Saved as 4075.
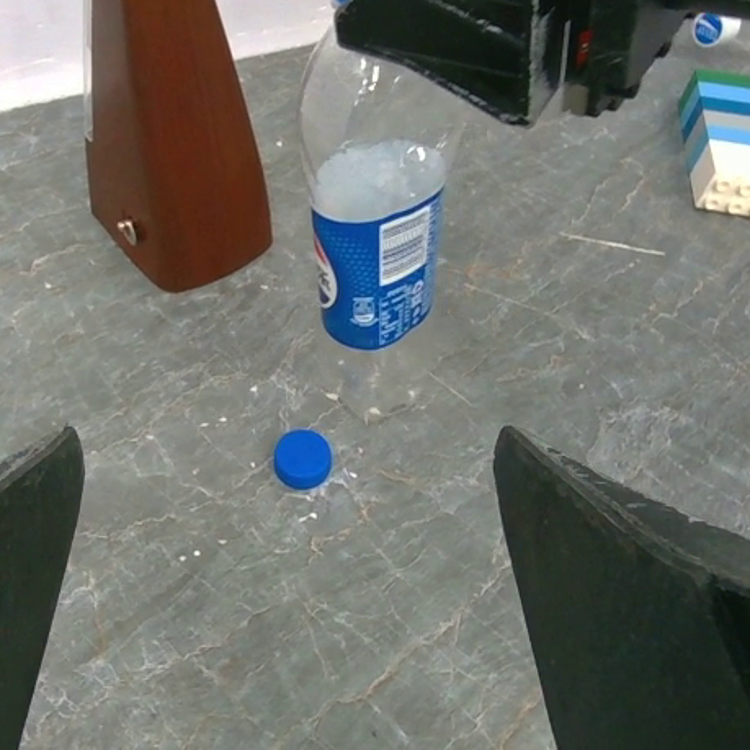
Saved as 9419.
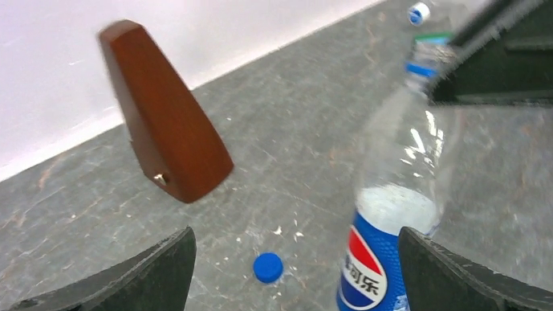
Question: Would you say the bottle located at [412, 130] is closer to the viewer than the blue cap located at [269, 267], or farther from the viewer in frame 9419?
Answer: closer

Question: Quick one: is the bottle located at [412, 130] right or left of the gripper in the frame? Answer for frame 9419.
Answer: right

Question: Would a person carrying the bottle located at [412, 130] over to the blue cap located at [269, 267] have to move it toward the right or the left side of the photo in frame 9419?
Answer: left

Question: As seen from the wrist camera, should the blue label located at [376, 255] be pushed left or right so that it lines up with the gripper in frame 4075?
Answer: left

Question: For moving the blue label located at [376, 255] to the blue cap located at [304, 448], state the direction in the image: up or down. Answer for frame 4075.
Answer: down

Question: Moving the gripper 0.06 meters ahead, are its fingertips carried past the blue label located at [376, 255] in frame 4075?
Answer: no

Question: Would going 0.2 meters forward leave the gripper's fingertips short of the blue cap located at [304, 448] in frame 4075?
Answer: no

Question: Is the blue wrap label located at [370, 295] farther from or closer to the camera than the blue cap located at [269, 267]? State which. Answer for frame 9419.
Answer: closer

